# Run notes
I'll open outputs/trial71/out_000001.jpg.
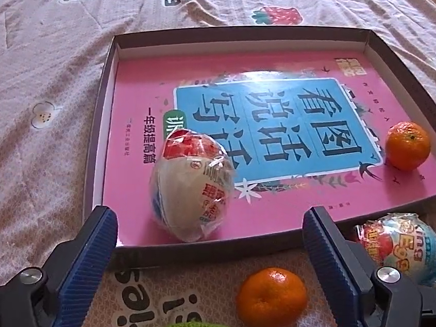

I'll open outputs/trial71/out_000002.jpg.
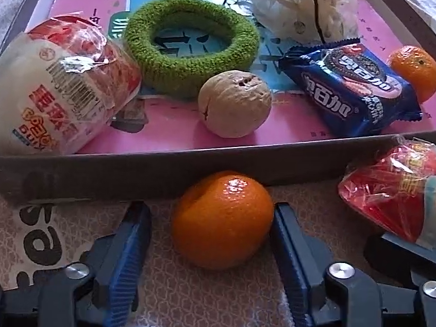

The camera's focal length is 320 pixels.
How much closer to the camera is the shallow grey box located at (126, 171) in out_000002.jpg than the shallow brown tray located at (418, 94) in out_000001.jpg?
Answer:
0.161 m.
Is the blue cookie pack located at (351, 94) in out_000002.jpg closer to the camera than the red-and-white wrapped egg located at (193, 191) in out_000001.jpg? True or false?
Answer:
True.
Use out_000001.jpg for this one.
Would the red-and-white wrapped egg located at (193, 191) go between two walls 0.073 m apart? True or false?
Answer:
True.
